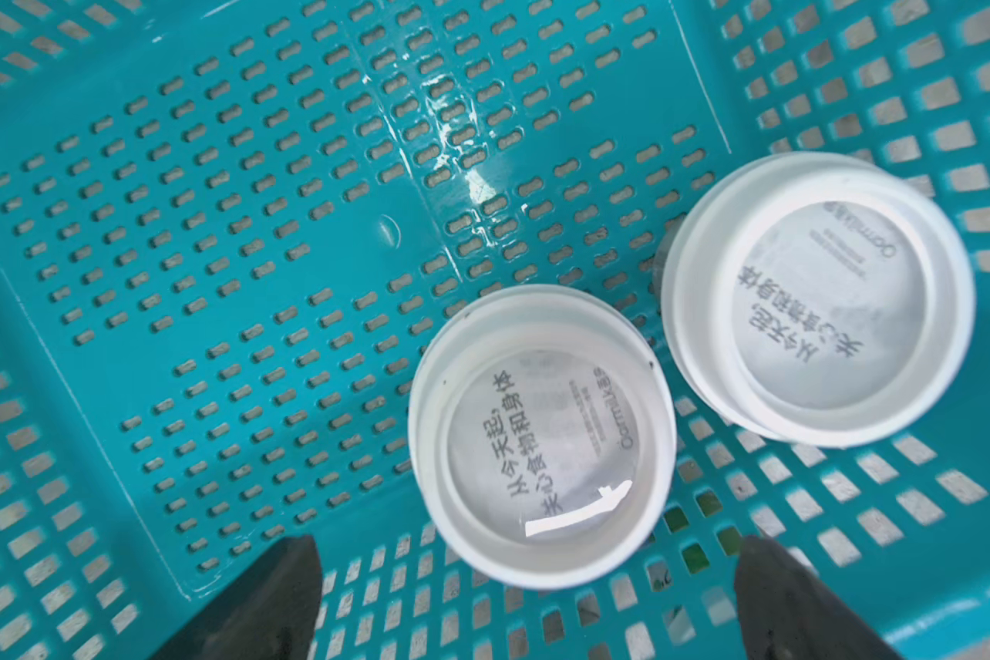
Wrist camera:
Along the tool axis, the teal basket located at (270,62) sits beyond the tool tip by 137 mm.
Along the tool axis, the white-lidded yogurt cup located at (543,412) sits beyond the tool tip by 39 mm.
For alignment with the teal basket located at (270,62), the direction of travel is left.
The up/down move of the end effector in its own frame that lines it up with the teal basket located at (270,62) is 63 mm up.
